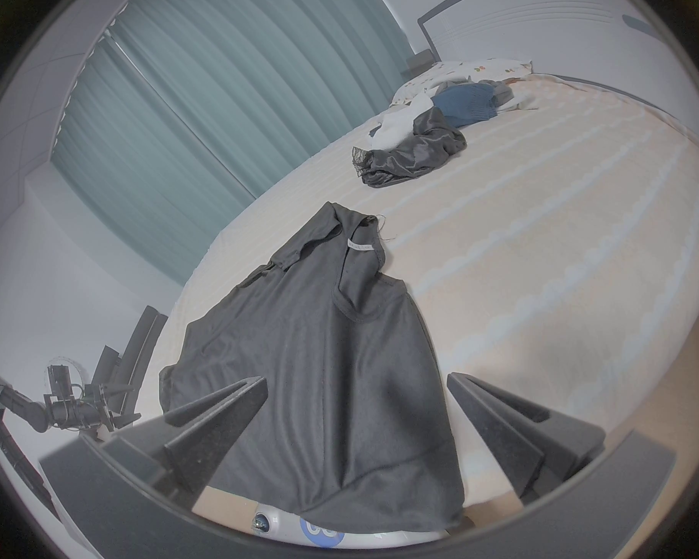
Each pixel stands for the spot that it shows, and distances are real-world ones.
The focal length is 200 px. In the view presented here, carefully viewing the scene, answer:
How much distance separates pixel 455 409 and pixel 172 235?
248.4 centimetres

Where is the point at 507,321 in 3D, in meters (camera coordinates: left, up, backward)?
(-0.121, -0.032, -0.125)

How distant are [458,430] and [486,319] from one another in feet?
0.279

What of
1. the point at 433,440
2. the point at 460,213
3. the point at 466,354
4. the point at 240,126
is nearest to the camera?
the point at 433,440

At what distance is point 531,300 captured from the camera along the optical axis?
12.1cm

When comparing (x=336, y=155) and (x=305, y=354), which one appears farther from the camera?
(x=336, y=155)

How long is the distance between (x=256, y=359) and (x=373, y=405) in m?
0.186

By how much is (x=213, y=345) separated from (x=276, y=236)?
31.2 cm

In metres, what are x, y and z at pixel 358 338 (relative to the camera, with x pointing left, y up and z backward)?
(-0.009, -0.057, -0.187)

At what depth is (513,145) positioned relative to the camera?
23.0 cm

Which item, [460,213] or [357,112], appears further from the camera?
[357,112]

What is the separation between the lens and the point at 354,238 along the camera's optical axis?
27.9 centimetres

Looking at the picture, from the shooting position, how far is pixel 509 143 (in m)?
0.237

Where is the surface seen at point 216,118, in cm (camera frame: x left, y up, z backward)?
(100.7, 120.9, -105.4)

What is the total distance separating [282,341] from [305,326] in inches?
1.66

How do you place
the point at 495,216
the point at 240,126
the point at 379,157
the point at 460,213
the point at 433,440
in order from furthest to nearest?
the point at 240,126 > the point at 379,157 > the point at 460,213 > the point at 495,216 > the point at 433,440

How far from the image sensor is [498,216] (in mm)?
182

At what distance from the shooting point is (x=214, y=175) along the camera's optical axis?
1350mm

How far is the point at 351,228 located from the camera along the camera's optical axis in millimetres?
294

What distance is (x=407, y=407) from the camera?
0.412 feet

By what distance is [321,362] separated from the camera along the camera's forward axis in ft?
0.629

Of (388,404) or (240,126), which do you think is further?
(240,126)

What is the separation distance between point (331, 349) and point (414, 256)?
0.438ft
